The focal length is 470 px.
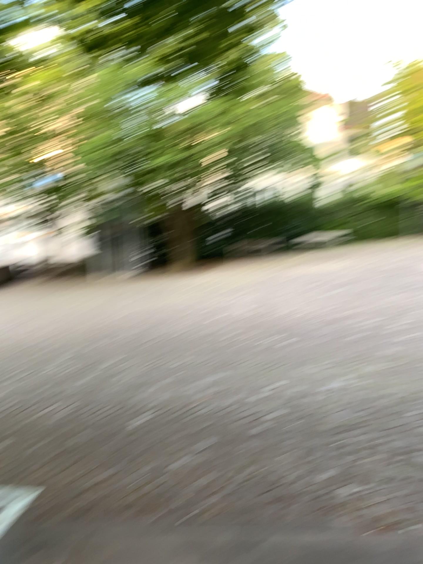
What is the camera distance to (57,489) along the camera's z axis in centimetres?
318

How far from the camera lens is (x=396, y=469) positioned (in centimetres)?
310

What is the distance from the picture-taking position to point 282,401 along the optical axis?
14.5 ft

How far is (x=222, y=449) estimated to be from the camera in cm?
358

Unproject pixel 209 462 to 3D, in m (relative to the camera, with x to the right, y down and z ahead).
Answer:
(-0.02, 1.32, 3.40)

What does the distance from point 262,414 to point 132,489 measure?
4.74ft

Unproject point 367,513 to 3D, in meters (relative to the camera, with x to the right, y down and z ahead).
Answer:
(0.87, 1.31, 2.63)

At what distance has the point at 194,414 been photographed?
4.32 meters

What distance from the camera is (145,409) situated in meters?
4.57

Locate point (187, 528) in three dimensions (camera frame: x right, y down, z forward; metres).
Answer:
(-0.14, 1.35, 2.56)

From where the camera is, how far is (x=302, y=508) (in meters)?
2.72

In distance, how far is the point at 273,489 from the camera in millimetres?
2969

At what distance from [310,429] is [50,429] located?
2353 mm

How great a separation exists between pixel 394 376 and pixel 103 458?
9.44 ft

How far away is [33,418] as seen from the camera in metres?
4.69
